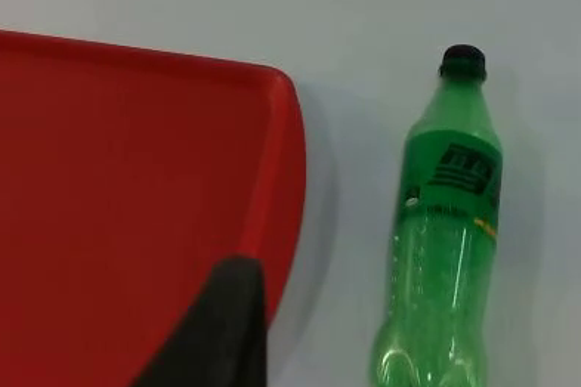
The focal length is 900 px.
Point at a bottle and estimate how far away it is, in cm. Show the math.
Location: (429, 355)
Edge pixels: (395, 220), (495, 227)
Span in the image = √((495 − 395)² + (227 − 220)²) = 100 px
True span ≈ 5.7 cm
Distance = focal length × true span / span in the image = 900 × 5.7 / 100 = 51.3 cm
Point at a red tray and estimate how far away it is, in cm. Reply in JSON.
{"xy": [42, 194], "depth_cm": 58.6}
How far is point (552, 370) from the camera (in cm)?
51.3
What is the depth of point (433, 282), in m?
0.492
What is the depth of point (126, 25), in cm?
67.6
